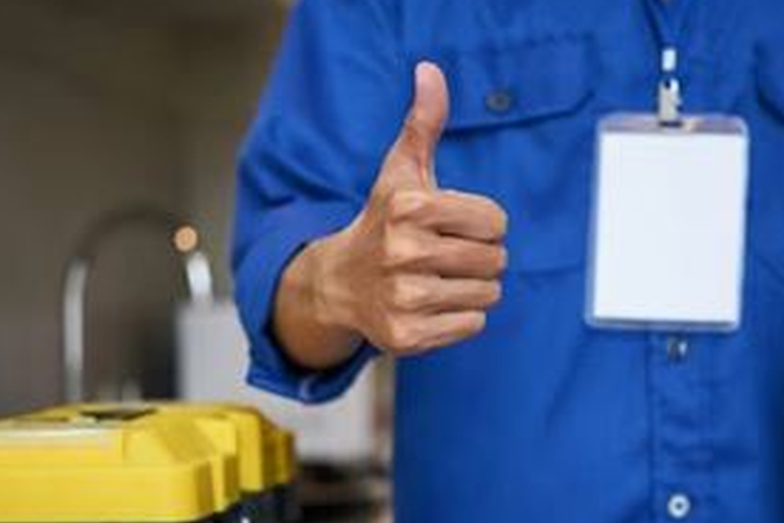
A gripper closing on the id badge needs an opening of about 0.10 m.
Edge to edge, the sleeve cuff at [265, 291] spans 0.13 m.
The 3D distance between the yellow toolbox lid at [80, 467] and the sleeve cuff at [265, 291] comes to 0.18 m.
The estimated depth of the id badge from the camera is 1.76 m.
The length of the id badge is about 0.14 m.
